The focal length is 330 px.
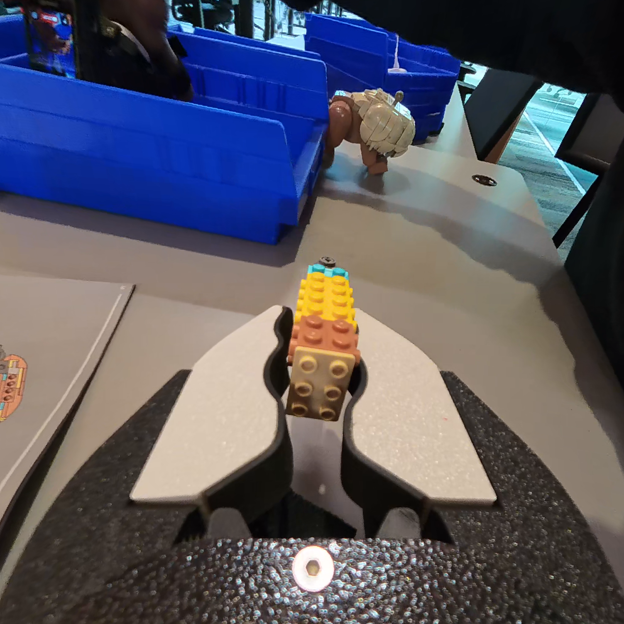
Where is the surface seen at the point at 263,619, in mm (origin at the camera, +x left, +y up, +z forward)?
(6, -41, 40)

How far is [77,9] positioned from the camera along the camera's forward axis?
0.852 ft

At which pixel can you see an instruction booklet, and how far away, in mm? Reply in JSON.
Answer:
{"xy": [19, 395], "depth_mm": 176}

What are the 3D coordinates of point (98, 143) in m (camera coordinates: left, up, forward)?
(0.154, 0.119, 0.258)

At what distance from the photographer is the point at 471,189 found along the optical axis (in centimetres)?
45.9

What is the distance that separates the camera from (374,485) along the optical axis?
64 millimetres

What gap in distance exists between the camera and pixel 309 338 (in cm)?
8.8

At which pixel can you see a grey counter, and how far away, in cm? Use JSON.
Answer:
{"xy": [415, 244], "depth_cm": 34.2}

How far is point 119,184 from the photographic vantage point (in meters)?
0.282

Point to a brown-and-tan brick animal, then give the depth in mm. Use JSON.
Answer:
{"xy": [377, 128], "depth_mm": 401}

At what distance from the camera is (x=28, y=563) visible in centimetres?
5.0

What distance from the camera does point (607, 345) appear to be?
25.9 centimetres

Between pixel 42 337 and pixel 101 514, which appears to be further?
pixel 42 337

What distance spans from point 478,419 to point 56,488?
18.3 centimetres

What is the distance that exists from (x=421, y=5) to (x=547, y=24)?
9.8 centimetres

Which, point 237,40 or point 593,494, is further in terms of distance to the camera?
point 237,40

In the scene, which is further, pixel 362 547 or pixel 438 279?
pixel 438 279

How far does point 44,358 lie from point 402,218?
1.108 feet

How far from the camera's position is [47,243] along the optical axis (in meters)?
0.275

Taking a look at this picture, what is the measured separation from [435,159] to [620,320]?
363 mm
